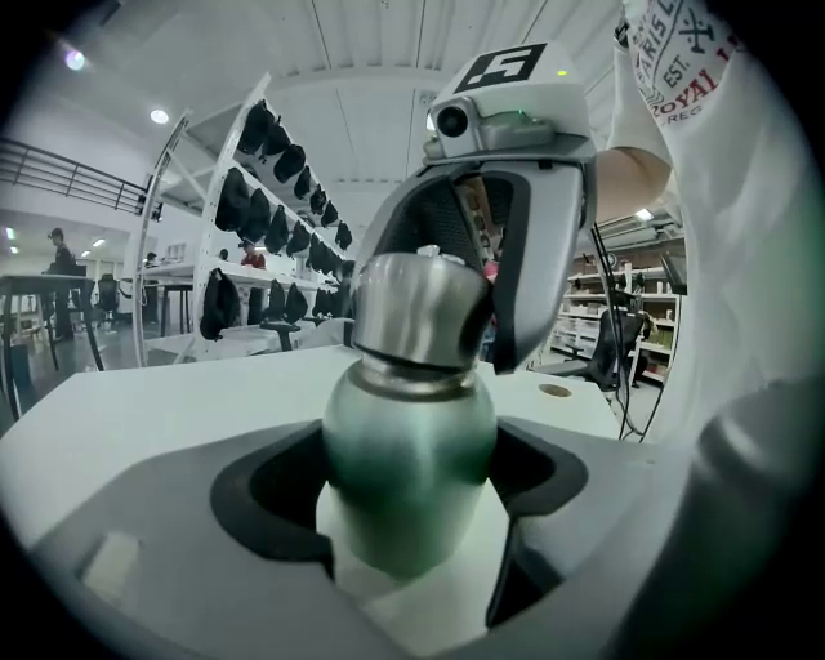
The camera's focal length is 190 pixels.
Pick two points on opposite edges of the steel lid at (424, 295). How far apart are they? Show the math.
Actual span ≈ 3.8 cm
Edge pixels: (409, 363), (433, 255)
Apparent span = √((433 − 409)² + (363 − 255)²) = 111 px
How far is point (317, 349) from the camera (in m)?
0.469
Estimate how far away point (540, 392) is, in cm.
28.7
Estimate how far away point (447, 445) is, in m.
0.066
